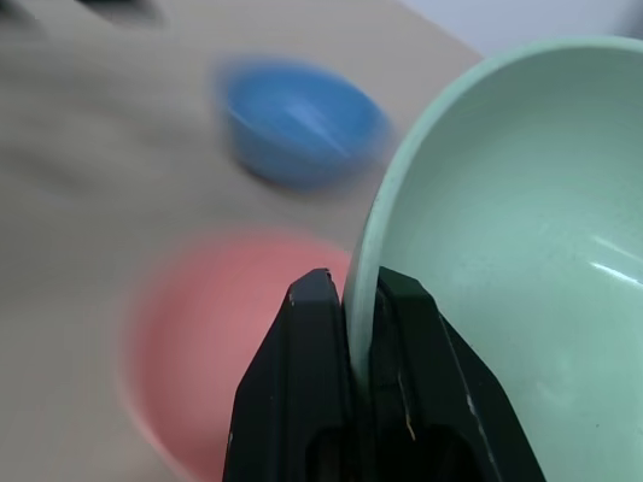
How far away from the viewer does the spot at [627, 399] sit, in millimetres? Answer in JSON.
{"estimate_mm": 139}
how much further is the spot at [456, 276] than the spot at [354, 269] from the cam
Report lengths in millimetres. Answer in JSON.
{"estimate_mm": 46}
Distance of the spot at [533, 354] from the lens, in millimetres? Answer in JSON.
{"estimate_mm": 132}
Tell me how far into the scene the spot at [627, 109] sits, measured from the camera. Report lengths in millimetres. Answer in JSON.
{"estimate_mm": 123}
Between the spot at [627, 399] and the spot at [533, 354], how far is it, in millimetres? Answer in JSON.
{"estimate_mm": 33}
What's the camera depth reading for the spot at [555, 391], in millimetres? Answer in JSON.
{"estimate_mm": 133}
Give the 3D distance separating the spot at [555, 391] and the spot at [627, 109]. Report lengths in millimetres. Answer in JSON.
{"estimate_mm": 77}
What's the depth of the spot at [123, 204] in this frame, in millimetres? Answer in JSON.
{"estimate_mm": 313}
